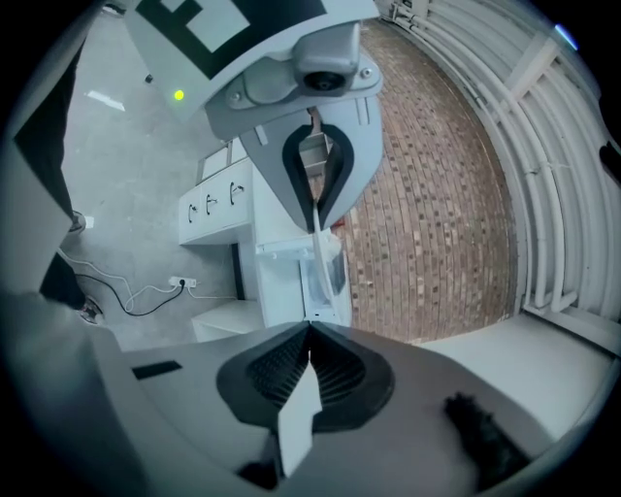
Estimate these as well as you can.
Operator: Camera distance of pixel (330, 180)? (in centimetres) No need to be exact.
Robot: 11
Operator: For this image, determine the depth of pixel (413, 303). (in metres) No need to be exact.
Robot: 0.86
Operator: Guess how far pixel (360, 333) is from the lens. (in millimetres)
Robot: 81
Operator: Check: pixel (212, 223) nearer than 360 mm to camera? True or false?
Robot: false
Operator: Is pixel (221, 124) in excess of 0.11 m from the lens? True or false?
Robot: false
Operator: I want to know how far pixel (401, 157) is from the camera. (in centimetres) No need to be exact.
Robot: 86
